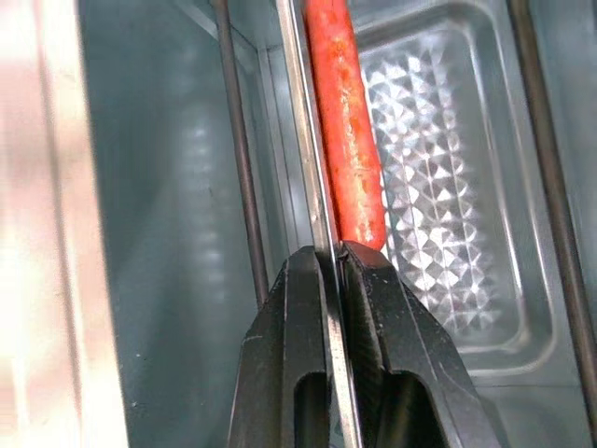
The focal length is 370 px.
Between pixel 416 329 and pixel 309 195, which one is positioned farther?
pixel 309 195

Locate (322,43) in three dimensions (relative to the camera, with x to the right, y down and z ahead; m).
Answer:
(0.008, -0.053, 0.107)

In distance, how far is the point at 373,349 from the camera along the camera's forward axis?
63 mm

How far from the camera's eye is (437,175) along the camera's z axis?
0.294m

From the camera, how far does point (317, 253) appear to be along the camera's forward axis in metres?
0.090

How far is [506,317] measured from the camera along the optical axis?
27.8 cm

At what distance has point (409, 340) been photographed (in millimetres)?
62

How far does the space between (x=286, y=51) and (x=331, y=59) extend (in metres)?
0.015

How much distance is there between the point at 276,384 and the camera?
0.188 feet

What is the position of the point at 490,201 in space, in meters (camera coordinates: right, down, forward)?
(0.152, -0.018, 0.284)

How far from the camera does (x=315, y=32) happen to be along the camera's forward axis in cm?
10.6

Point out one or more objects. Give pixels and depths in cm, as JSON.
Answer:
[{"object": "silver sausage tray", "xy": [438, 186], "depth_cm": 29.4}, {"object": "red sausage", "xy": [347, 121], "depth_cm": 10.1}]

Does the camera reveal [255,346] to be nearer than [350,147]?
Yes

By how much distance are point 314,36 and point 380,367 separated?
90 millimetres

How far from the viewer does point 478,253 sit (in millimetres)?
285

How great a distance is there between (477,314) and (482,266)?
37 mm

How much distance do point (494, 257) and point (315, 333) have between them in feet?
0.874

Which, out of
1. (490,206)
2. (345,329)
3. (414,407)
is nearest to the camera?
(414,407)
